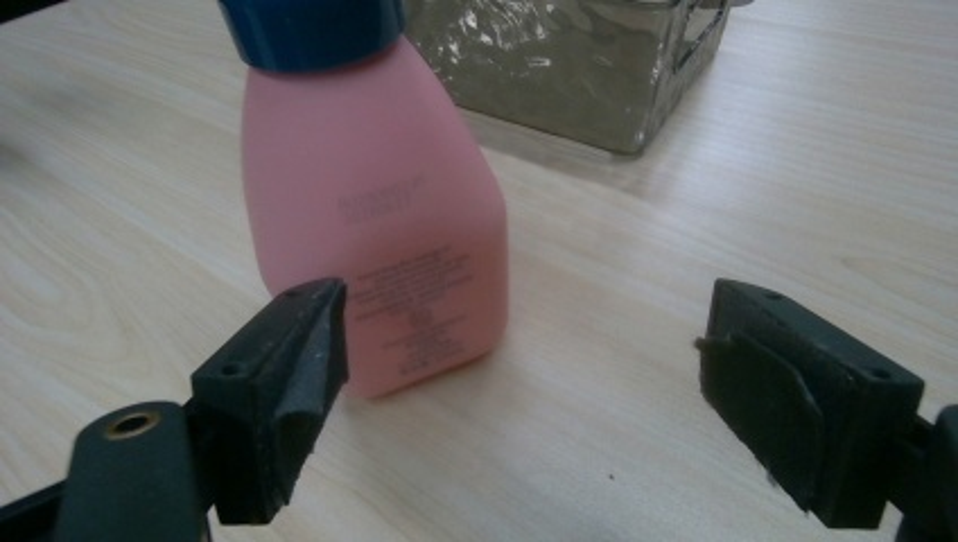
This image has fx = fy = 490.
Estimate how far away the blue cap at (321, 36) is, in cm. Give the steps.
Real size ≈ 3.3 cm
Endpoints: (233, 36), (396, 36)
Size in pixels = 396 − 233 = 163 px
Depth = focal length × real size ÷ size in pixels = 490 × 3.3 ÷ 163 = 9.9 cm
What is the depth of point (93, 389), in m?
0.180
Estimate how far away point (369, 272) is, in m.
0.125
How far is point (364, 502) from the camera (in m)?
0.146
